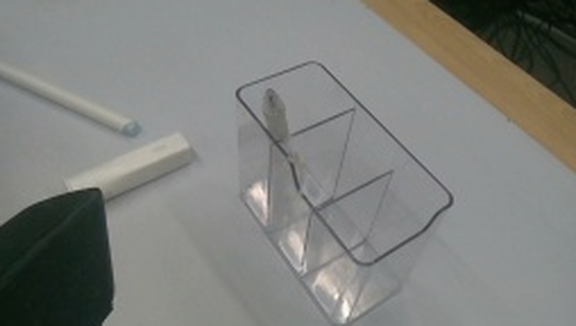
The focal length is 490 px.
- Nearer to camera: the spot at pixel (291, 315), or the spot at pixel (545, 35)?
- The spot at pixel (291, 315)
- What's the range from the camera to the spot at pixel (563, 250)?
- 0.360 meters
- Given the spot at pixel (144, 48) and the spot at pixel (509, 286), return the one farther from the camera.
- The spot at pixel (144, 48)
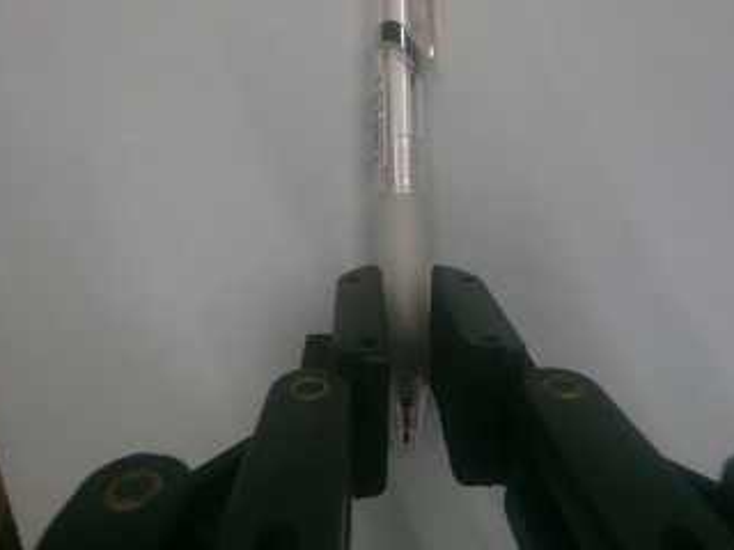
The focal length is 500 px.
- Nearer to camera: the spot at pixel (556, 301), or the spot at pixel (391, 454)?
- The spot at pixel (391, 454)
- What's the range from the camera to the spot at pixel (216, 60)?
- 0.121 meters
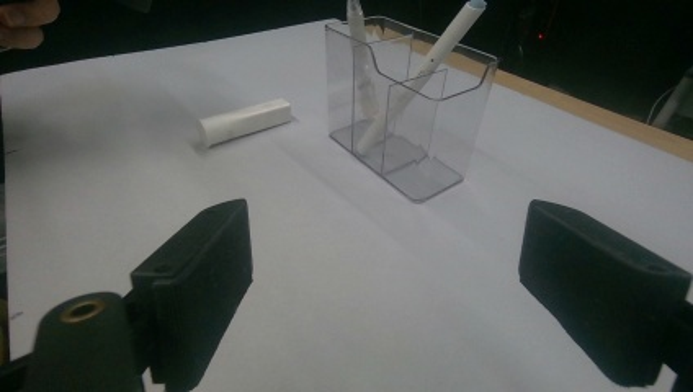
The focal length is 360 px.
- Nearer to camera: the spot at pixel (67, 40), or the spot at pixel (518, 374)?
- The spot at pixel (518, 374)
- What's the range from the camera to the spot at pixel (365, 85)?
- 0.266 meters
